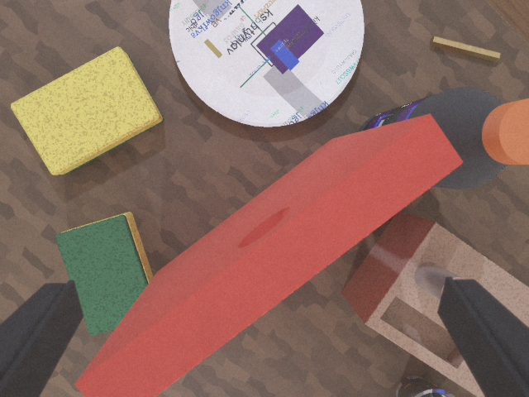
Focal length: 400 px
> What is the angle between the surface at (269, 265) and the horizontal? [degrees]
0 degrees
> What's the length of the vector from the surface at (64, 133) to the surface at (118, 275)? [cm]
12.0 centimetres
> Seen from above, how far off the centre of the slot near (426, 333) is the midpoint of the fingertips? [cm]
16.2 centimetres
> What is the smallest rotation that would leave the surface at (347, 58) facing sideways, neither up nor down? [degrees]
67 degrees
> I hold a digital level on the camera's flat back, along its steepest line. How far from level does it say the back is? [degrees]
6 degrees
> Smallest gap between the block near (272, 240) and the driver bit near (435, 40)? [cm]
11.8 centimetres
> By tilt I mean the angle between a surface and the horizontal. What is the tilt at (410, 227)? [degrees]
90 degrees
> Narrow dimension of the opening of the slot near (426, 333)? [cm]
2.0 centimetres
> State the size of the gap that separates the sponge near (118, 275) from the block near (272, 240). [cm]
0.4 centimetres
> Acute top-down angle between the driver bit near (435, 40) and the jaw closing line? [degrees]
13 degrees
